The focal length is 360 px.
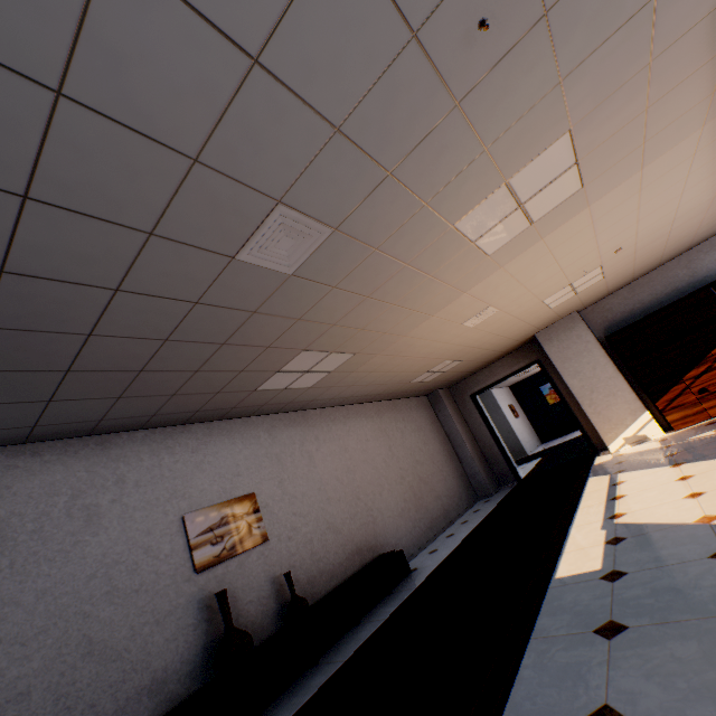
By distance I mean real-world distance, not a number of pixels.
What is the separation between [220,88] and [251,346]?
2.29 m

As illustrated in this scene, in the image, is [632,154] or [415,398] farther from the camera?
[415,398]

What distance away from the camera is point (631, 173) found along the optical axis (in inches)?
136

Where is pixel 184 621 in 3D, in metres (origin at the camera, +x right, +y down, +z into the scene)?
(-1.72, 2.61, 3.54)

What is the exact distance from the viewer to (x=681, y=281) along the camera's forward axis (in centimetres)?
729

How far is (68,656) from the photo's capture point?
9.48 feet

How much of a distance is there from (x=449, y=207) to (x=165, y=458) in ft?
13.3

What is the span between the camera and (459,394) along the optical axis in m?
10.3

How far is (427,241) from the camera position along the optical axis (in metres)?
3.06

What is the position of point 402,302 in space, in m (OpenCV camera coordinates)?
(0.49, -0.61, 3.96)

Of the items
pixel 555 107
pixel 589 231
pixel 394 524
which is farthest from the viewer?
pixel 394 524

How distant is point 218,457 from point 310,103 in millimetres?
4250

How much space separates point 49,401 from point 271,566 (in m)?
3.07

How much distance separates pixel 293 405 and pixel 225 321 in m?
3.07

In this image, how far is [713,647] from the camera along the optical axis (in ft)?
5.97

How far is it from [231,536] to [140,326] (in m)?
2.92

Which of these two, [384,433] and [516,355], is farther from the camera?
[516,355]

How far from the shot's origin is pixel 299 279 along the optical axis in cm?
281

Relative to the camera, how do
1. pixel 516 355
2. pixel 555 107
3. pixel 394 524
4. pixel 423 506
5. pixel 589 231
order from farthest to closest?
pixel 516 355
pixel 423 506
pixel 394 524
pixel 589 231
pixel 555 107

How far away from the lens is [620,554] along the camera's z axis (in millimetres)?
3184

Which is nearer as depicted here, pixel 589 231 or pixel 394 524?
pixel 589 231

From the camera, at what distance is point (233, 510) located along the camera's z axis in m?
4.45

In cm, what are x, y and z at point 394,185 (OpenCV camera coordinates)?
(24, -112, 231)
